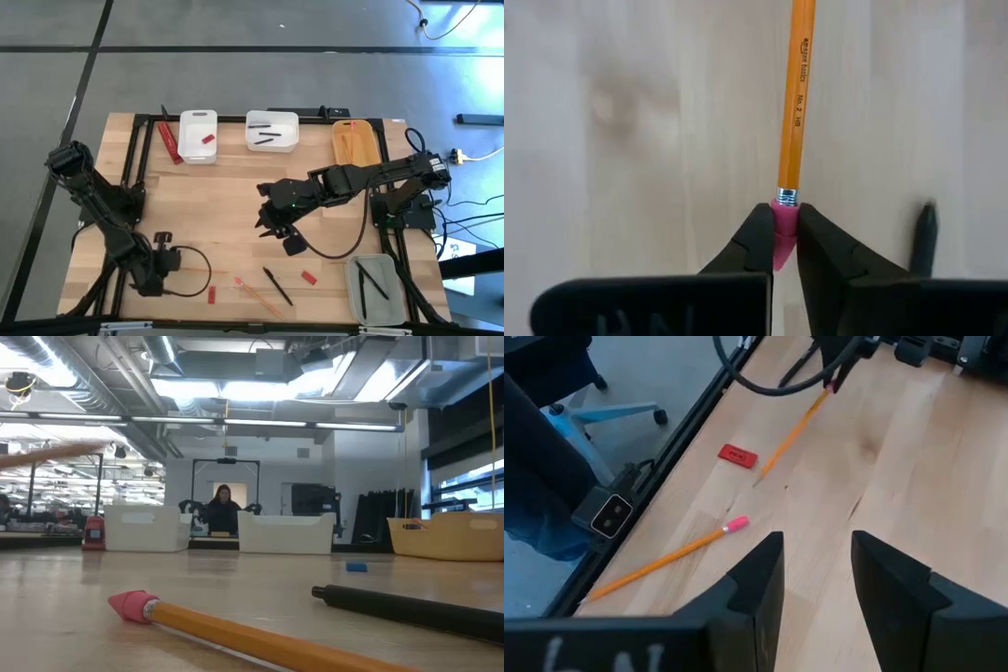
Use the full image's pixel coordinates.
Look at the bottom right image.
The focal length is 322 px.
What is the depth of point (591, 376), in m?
0.951
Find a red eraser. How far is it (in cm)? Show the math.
Location: (737, 455)
Edges: (721, 449), (756, 463)
Size in the image = √((756 - 721)² + (463 - 449)²) = 38 px
Real size ≈ 5.1 cm
Depth = focal length × real size / size in the image = 322 × 5.1 / 38 = 43.2 cm
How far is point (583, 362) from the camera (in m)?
0.910
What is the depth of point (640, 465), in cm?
39.3
